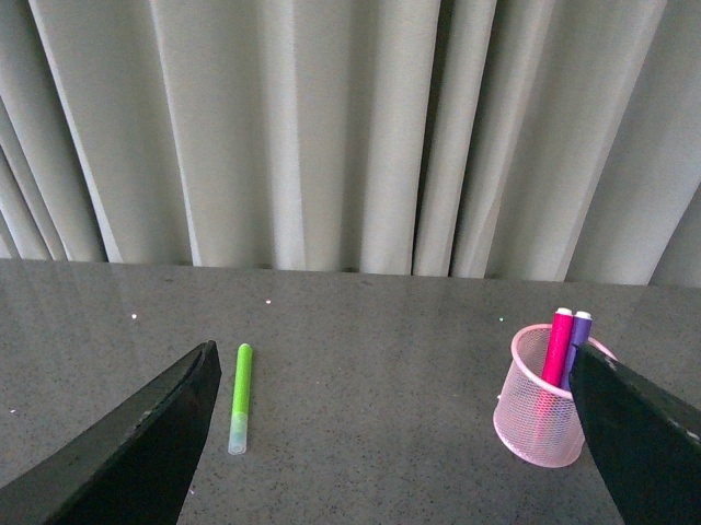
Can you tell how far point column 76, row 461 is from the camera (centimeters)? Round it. 6cm.
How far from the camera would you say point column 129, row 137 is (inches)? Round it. 22in.
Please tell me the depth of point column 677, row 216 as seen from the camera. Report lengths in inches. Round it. 24in.
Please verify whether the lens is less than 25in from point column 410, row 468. Yes.
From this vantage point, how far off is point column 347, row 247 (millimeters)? 670mm.
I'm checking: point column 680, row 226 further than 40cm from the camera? Yes.
